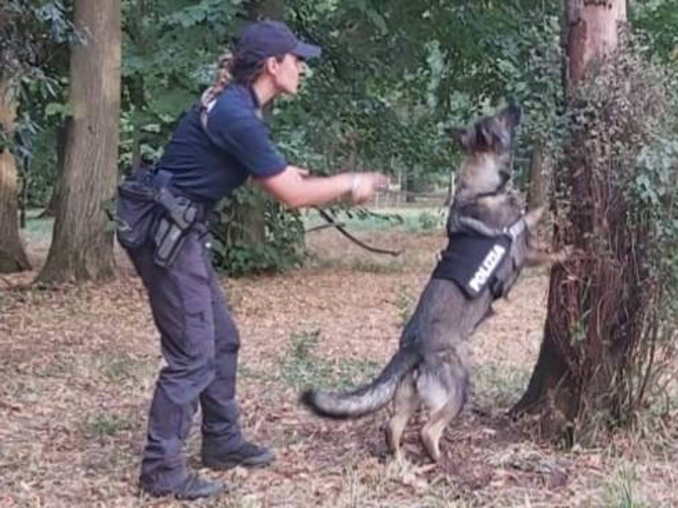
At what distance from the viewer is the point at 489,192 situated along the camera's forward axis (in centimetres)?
479

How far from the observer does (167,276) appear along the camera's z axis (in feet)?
14.1

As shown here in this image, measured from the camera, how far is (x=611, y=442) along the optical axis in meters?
4.94

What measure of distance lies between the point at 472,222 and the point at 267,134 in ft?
3.35

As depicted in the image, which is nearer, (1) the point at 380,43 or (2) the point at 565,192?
(2) the point at 565,192

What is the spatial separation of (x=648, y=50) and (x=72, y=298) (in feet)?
22.4

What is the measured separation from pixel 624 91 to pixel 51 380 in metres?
4.13

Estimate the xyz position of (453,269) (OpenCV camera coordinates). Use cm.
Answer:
(50, 7, 469)

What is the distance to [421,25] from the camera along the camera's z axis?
43.9 feet

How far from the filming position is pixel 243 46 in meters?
4.38

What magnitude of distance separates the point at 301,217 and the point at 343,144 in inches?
51.2

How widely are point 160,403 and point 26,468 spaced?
3.04 ft

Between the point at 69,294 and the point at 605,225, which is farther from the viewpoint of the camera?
the point at 69,294

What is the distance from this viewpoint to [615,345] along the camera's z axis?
16.2ft

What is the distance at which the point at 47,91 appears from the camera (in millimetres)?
7141

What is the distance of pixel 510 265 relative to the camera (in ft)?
15.4

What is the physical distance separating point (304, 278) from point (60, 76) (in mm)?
3958

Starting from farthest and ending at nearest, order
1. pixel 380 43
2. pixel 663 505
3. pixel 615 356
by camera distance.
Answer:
pixel 380 43
pixel 615 356
pixel 663 505

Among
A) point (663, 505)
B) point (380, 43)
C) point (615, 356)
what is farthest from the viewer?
point (380, 43)

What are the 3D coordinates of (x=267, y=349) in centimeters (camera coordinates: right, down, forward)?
(-55, 73, 814)

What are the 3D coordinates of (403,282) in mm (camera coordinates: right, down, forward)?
(745, 325, 12301)

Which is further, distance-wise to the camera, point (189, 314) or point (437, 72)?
point (437, 72)

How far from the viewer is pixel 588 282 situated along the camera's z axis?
4807 millimetres
